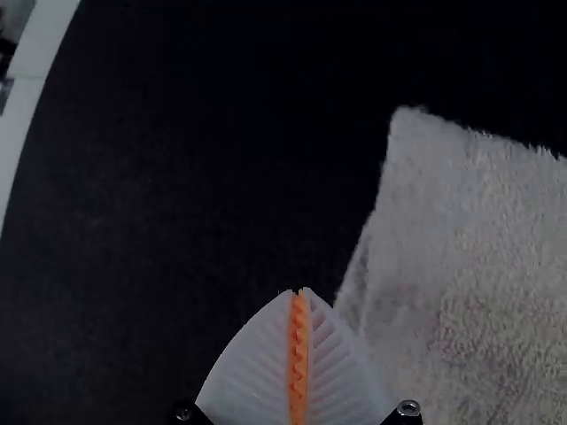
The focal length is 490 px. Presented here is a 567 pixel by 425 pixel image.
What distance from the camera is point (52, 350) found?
0.29 meters

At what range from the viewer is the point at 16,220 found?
0.35 metres

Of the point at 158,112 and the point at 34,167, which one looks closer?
the point at 158,112

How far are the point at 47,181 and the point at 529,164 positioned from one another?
315mm

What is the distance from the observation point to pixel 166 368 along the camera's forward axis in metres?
0.23

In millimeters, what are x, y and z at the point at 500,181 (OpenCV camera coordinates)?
(72, -14, 153)

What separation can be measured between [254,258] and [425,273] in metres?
0.07

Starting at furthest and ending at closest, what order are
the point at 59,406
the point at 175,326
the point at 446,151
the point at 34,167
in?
the point at 34,167, the point at 59,406, the point at 175,326, the point at 446,151

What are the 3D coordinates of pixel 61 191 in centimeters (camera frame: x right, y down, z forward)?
(-15.9, -2.1, 30.7)

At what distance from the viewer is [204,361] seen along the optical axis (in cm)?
21.4

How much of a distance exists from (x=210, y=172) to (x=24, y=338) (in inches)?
8.91

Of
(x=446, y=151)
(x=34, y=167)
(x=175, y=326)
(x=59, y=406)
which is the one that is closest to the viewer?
(x=446, y=151)

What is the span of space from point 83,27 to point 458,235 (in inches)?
12.90

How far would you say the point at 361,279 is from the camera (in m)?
0.18

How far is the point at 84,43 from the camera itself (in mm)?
326

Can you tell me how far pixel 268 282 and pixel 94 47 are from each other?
0.23 metres

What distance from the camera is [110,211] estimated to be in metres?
0.27

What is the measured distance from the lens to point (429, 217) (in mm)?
166

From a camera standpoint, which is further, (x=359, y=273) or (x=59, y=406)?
(x=59, y=406)

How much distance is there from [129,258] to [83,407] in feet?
0.36

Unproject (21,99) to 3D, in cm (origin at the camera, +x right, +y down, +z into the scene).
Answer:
(-27.8, -12.7, 42.0)

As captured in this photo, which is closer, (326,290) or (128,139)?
(326,290)

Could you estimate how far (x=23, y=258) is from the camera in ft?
1.09
